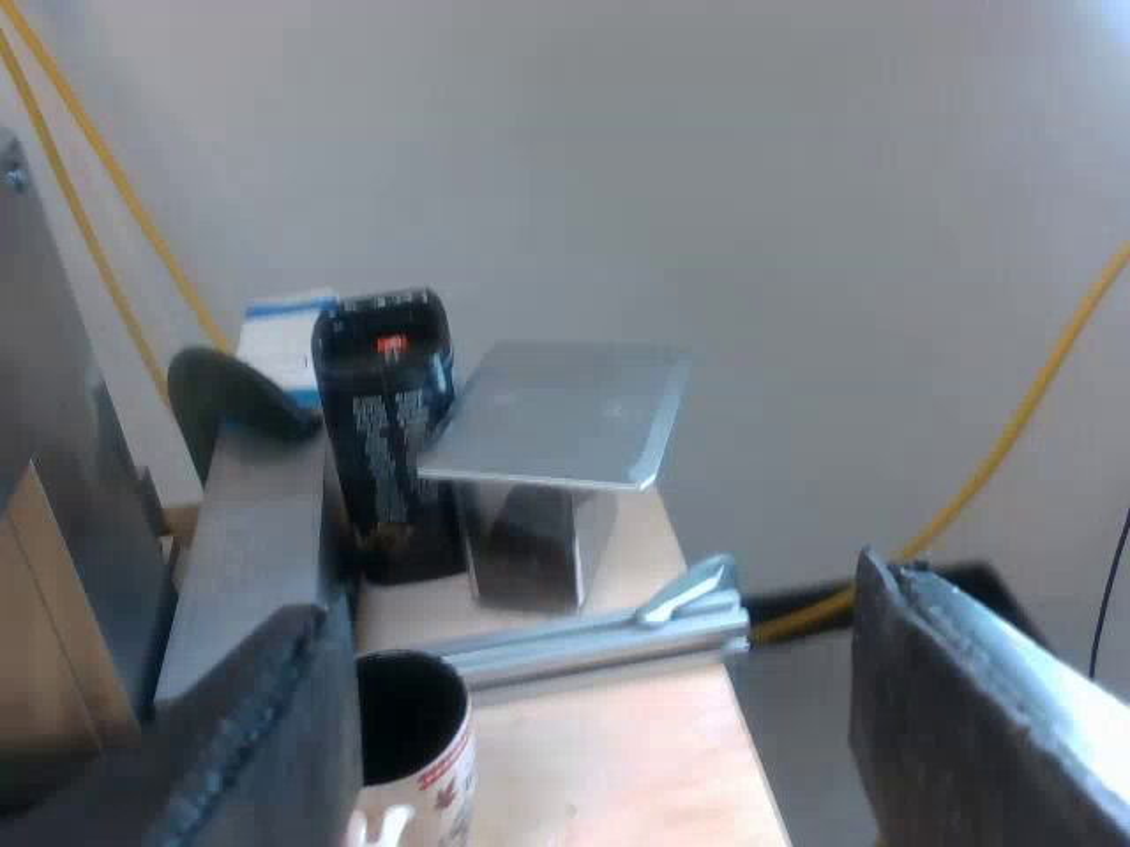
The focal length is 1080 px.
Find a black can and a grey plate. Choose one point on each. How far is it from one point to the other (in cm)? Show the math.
Black can: pixel (382, 344), depth ≈ 67.4 cm
Grey plate: pixel (571, 415), depth ≈ 64.6 cm
Gap across the image ≈ 12.6 cm
Depth gap = 67.4 − 64.6 = 2.8 cm
Straight-line distance = √(gap across the image² + depth gap²) = √(12.6² + 2.8²) = 12.9 cm
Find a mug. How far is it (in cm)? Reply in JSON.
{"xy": [417, 740], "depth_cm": 52.1}
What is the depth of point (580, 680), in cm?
62.5
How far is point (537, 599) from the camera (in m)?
0.68
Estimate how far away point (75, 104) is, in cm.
97.8
